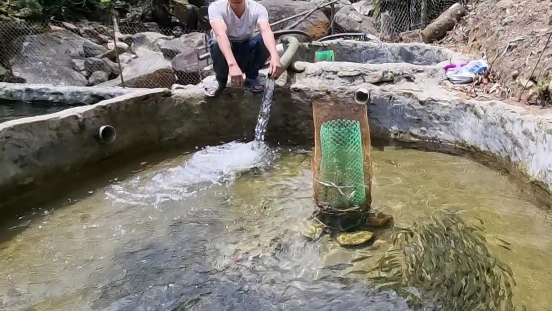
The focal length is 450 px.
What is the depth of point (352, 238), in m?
2.60
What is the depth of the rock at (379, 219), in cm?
278.9
